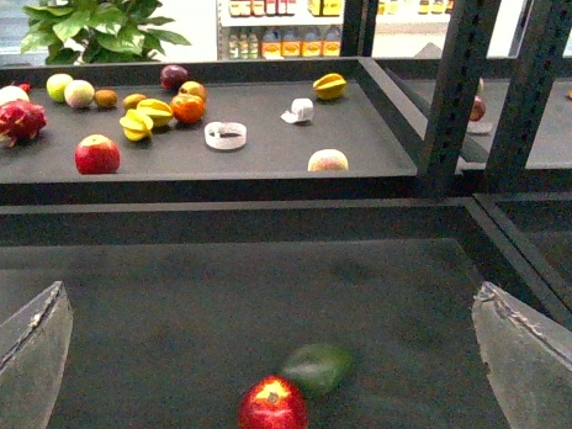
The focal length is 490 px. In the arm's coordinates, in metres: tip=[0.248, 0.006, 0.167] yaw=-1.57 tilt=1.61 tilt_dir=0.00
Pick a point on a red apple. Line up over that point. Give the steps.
Red apple: at (273, 418)
Spot straight below the gripper: below the picture
Gap right in the picture ≈ 0.032 m
Gap up in the picture ≈ 0.248 m
Picture right, in the arm's axes = (cos(yaw), sin(yaw)) = (cos(-1.57), sin(-1.57)) = (0.001, -1.000)
Picture up, in the arm's axes = (-sin(yaw), cos(yaw)) = (1.000, 0.001)
Move = gap right × picture right + gap up × picture up = 0.032 × (0.001, -1.000) + 0.248 × (1.000, 0.001) = (0.248, -0.032) m
Goal = tip + move = (0.248, 0.006) + (0.248, -0.032) = (0.496, -0.026) m
Length of the move = √(0.248² + (-0.032)²) = 0.250 m
Lined up to begin with (within 0.02 m)? 0.250 ≥ 0.02, so no
